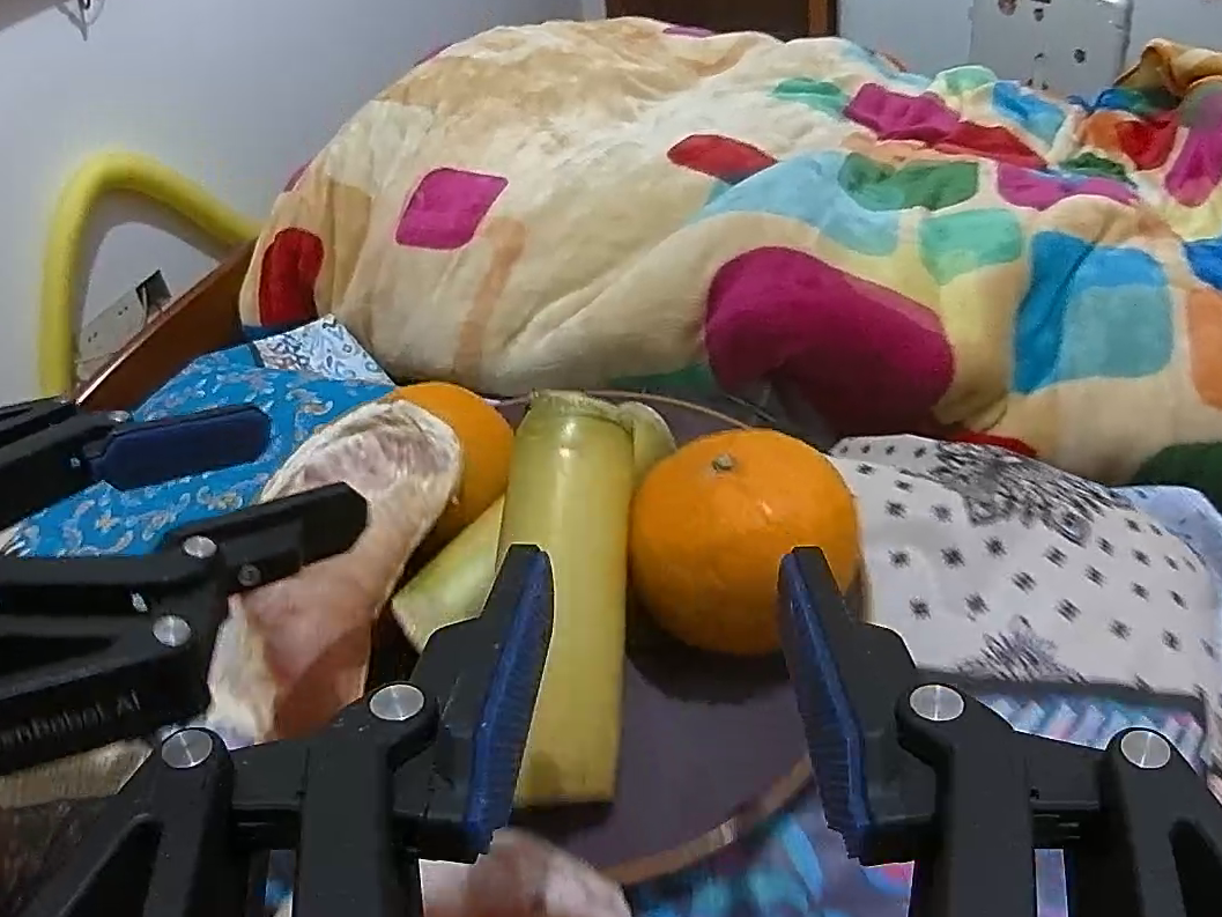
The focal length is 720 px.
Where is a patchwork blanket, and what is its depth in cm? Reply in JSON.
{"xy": [1184, 278], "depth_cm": 41.3}
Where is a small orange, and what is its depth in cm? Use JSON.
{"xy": [715, 518], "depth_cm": 17.9}
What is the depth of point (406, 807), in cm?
6.3
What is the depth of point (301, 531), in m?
0.145
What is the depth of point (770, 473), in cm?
18.6
